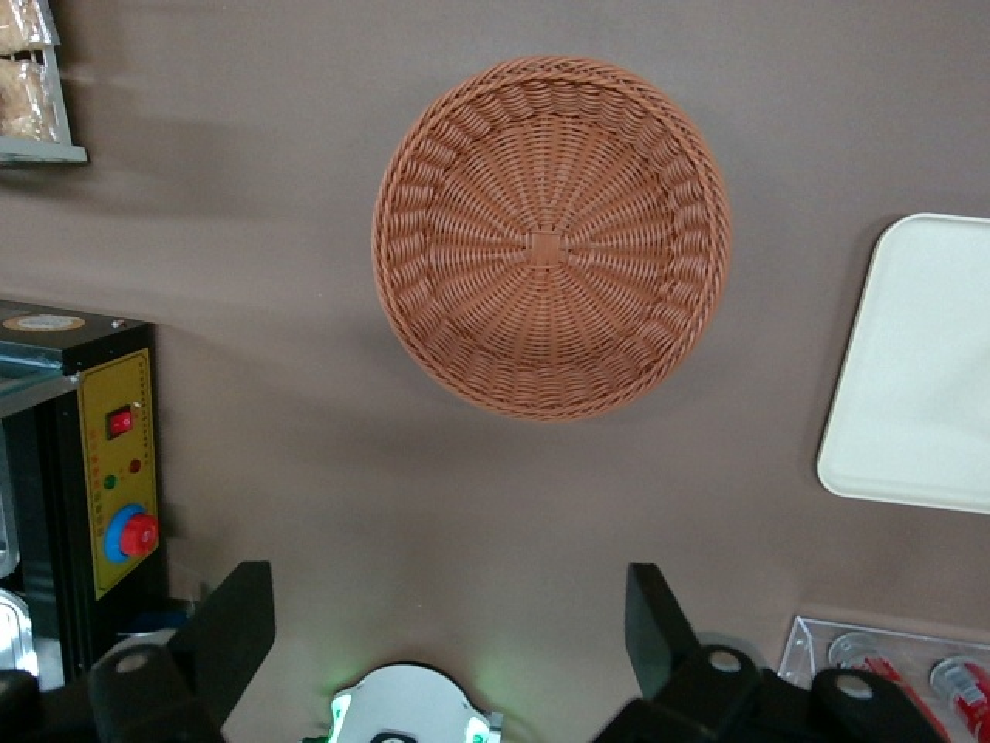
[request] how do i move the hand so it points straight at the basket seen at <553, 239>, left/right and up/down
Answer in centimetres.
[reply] right by 6.2 centimeters, up by 11.3 centimeters
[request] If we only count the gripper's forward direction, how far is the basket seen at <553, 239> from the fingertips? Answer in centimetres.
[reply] 38.8 centimeters
